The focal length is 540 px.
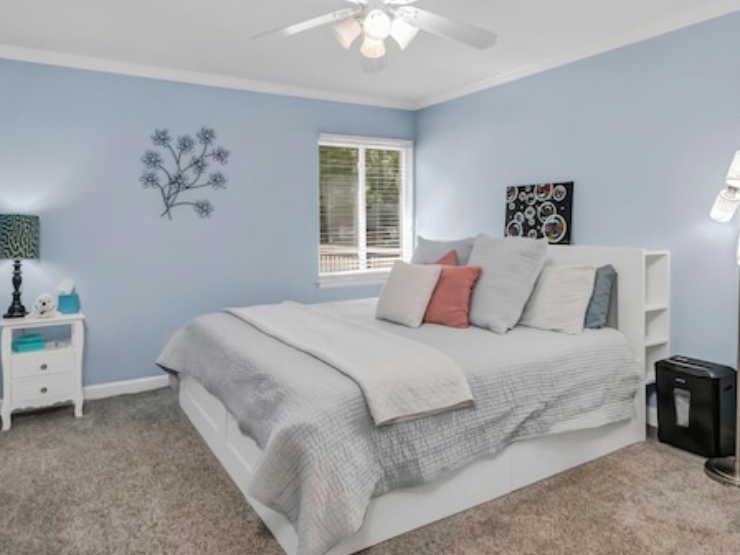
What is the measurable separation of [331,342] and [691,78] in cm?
254

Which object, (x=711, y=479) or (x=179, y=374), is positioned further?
(x=179, y=374)

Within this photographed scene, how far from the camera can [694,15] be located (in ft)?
9.90

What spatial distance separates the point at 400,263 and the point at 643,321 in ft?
4.88

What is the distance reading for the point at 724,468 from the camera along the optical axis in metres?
2.74

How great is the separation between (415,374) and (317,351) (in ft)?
1.60

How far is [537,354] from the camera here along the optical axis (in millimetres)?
2627

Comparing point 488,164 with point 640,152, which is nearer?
point 640,152

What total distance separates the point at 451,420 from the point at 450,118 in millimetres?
3335

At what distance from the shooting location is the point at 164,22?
3.08 metres

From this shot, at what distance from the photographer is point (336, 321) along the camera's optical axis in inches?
124

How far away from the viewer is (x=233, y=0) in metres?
2.80

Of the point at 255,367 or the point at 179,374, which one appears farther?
the point at 179,374

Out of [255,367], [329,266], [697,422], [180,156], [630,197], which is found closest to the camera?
[255,367]

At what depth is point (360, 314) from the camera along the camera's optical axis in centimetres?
357

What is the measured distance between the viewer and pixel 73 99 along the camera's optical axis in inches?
145

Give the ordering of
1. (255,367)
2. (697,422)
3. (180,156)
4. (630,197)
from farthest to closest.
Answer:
(180,156) > (630,197) > (697,422) > (255,367)

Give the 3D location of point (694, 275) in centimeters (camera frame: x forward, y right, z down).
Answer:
(313, 187, -2)

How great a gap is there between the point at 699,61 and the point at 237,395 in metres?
3.09

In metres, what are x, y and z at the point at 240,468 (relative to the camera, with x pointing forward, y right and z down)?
(2.48, -0.60, 0.88)

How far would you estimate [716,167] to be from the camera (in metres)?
3.01

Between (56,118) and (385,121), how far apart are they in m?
2.78

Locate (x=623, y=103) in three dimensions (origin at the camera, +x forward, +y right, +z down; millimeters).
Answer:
(3447, 1627, -1123)
